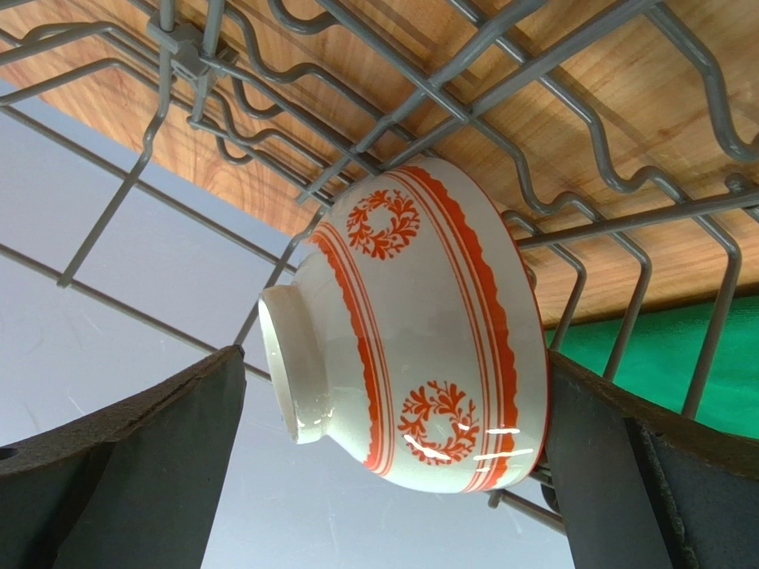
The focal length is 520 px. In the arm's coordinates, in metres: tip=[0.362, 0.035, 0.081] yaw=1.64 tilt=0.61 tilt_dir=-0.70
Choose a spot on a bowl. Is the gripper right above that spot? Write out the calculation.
Bowl: pixel (402, 323)
Where the gripper would land: (482, 174)
Gap right in the picture ≈ 0.001 m
Gap up in the picture ≈ 0.029 m (measured in the arm's xy plane; from this camera angle, the point appears below the landing spot)
Picture right, in the arm's axes = (cos(yaw), sin(yaw)) = (cos(1.64), sin(1.64)) = (-0.069, 0.998)
Picture up, in the arm's axes = (-sin(yaw), cos(yaw)) = (-0.998, -0.069)
Move = gap right × picture right + gap up × picture up = 0.001 × (-0.069, 0.998) + 0.029 × (-0.998, -0.069) = (-0.029, -0.001) m
Target = tip + move = (0.362, 0.035) + (-0.029, -0.001) = (0.333, 0.034) m
Distance to move = √((-0.029)² + (-0.001)²) = 0.029 m
Lined up (within 0.02 m)? 0.029 ≥ 0.02, so no
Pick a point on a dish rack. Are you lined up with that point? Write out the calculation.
Dish rack: pixel (190, 56)
Where the gripper would land: (482, 174)
Gap right in the picture ≈ -0.102 m
Gap up in the picture ≈ 0.009 m
Picture right, in the arm's axes = (cos(yaw), sin(yaw)) = (cos(1.64), sin(1.64)) = (-0.069, 0.998)
Picture up, in the arm's axes = (-sin(yaw), cos(yaw)) = (-0.998, -0.069)
Move = gap right × picture right + gap up × picture up = -0.102 × (-0.069, 0.998) + 0.009 × (-0.998, -0.069) = (-0.002, -0.102) m
Target = tip + move = (0.362, 0.035) + (-0.002, -0.102) = (0.360, -0.067) m
Distance to move = √((-0.002)² + (-0.102)²) = 0.102 m
Lined up (within 0.02 m)? 0.102 ≥ 0.02, so no
